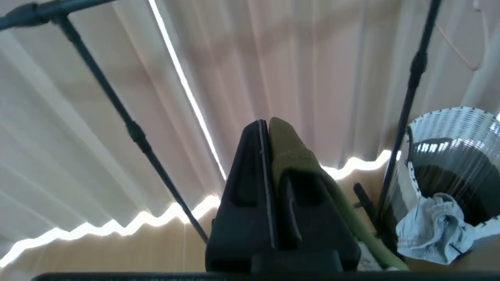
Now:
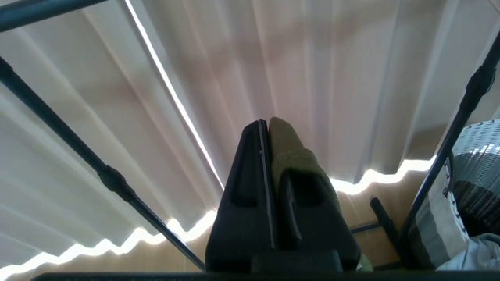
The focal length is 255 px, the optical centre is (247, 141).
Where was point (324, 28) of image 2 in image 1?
[306, 28]
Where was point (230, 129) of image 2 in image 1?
[229, 115]
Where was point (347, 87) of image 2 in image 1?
[327, 78]
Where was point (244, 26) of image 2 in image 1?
[241, 25]
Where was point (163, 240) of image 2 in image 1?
[165, 222]
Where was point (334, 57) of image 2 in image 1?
[315, 52]
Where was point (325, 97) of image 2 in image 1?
[309, 87]
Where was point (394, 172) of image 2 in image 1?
[374, 160]
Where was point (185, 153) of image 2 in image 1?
[190, 134]
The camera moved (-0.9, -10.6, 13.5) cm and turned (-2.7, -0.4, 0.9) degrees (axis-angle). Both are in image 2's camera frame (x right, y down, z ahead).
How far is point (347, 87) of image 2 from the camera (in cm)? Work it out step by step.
In image 1: (327, 78)
Lens distortion: small
Without the rotation = (327, 78) rotated by (2.7, 0.4, -0.9) degrees = (329, 64)
Shift in y = 64 - 87 = -23 px
Pixels from centre = 64 - 141 = -77 px
Depth = (focal length * move down - pixels from centre * move ahead) / shift = (255 * (-10.6) - (-77) * 13.5) / (-23) = (-2703 - (-1039.5)) / (-23) = -1663.5 / (-23) = 72.3 cm
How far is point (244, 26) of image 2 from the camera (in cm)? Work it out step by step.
In image 1: (241, 25)
Lens distortion: small
Without the rotation = (241, 25) rotated by (2.7, 0.4, -0.9) degrees = (241, 10)
Shift in y = 10 - 26 = -16 px
Pixels from centre = 10 - 141 = -131 px
Depth = (focal length * move down - pixels from centre * move ahead) / shift = (255 * (-10.6) - (-131) * 13.5) / (-16) = (-2703 - (-1768.5)) / (-16) = -934.5 / (-16) = 58.4 cm
